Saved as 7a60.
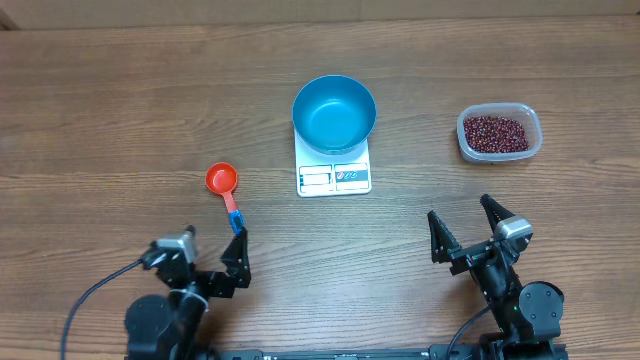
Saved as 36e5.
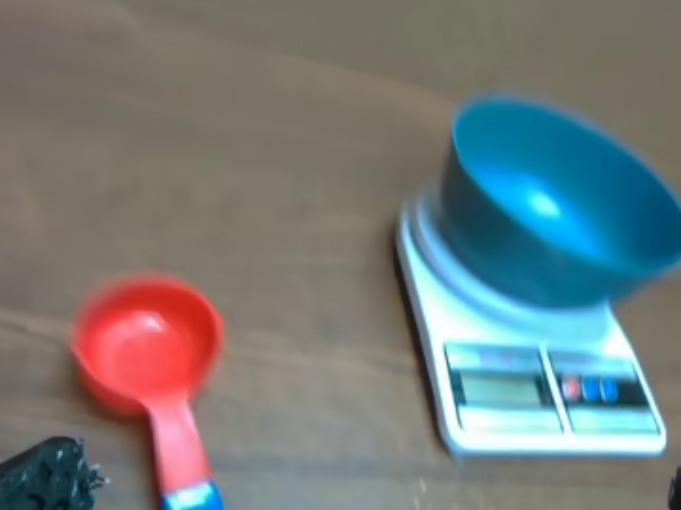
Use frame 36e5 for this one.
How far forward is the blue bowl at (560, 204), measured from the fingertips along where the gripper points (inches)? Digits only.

14.6

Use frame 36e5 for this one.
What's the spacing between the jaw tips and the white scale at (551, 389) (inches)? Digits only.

11.5

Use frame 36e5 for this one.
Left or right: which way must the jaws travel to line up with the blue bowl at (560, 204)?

right

